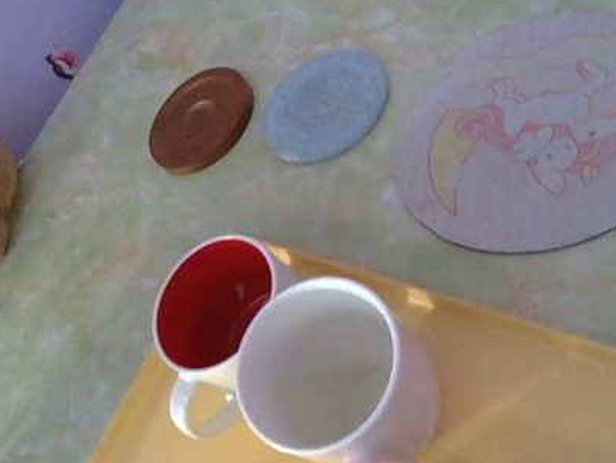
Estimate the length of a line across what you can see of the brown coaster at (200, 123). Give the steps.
Actual size ≈ 10.8 cm
Opposite edges: (158, 163), (244, 77)
Size in pixels = √((244 − 158)² + (163 − 77)²) = 122 px
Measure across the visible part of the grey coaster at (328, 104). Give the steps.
Actual size ≈ 10.5 cm
Opposite edges: (266, 137), (386, 77)
Size in pixels = √((386 − 266)² + (137 − 77)²) = 134 px
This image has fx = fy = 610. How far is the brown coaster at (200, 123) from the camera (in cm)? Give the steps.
Distance = focal length × actual size ÷ size in pixels = 610 × 10.8 ÷ 122 = 54.0 cm
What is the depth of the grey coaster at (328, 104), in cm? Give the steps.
Distance = focal length × actual size ÷ size in pixels = 610 × 10.5 ÷ 134 = 47.8 cm
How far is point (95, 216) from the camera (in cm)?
57.8
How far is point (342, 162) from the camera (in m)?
0.448
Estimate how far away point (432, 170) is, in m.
0.404
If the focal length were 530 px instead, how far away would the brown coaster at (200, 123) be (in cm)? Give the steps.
Distance = focal length × actual size ÷ size in pixels = 530 × 10.8 ÷ 122 = 46.9 cm
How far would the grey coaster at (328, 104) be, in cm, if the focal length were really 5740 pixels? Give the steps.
Distance = focal length × actual size ÷ size in pixels = 5740 × 10.5 ÷ 134 = 449.8 cm
